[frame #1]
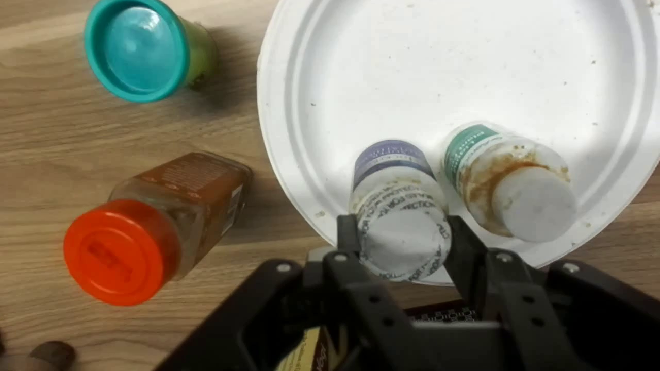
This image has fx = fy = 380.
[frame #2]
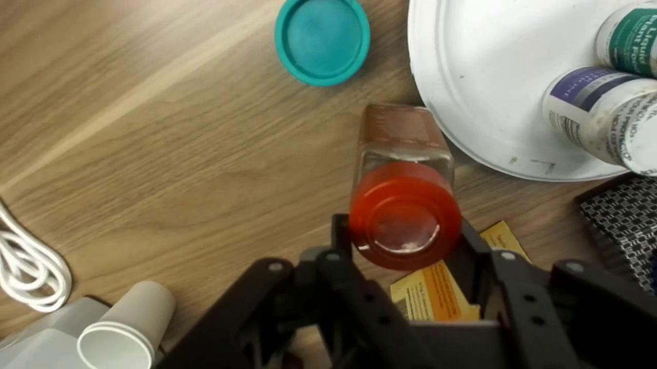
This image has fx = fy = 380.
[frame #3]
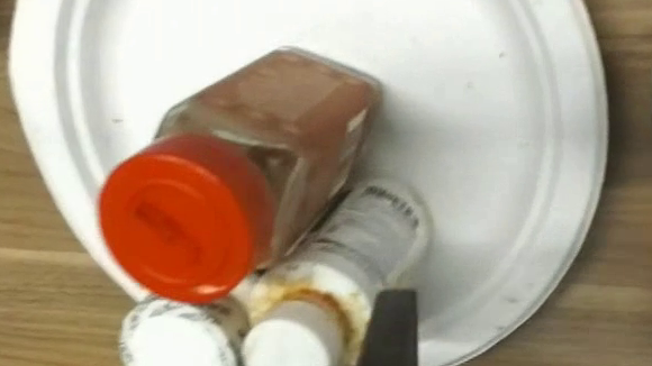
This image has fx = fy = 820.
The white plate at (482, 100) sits 29.2 cm from the camera.
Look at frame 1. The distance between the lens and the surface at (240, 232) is 26.3 cm.
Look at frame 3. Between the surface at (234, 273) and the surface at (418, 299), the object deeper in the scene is the surface at (418, 299).
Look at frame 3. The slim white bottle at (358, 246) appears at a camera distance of 26.8 cm.
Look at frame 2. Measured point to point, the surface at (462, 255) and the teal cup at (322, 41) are 13.3 cm apart.
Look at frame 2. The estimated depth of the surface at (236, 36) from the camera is 25.4 cm.
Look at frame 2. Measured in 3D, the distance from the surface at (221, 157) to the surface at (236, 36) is 9.1 cm.
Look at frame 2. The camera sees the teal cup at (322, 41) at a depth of 20.4 cm.
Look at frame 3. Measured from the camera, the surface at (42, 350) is 41.7 cm away.
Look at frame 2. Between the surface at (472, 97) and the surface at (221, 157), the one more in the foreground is the surface at (472, 97).
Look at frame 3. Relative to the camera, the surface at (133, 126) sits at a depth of 34.7 cm.
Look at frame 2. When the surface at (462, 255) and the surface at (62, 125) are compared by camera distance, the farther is the surface at (62, 125).
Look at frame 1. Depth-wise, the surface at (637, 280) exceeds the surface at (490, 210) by 8.5 cm.
